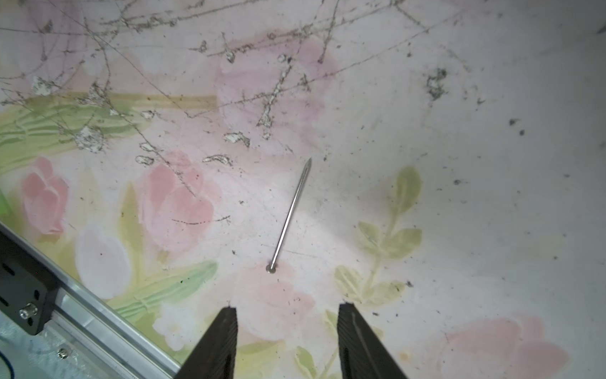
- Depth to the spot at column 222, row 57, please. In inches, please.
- approx. 5.3 in
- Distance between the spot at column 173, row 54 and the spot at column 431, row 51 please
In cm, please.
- approx. 14.4 cm
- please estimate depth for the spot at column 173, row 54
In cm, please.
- approx. 13.9 cm
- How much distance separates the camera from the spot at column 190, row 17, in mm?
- approx. 132 mm
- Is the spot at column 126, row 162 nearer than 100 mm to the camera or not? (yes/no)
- no
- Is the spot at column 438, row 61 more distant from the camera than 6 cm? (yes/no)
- yes
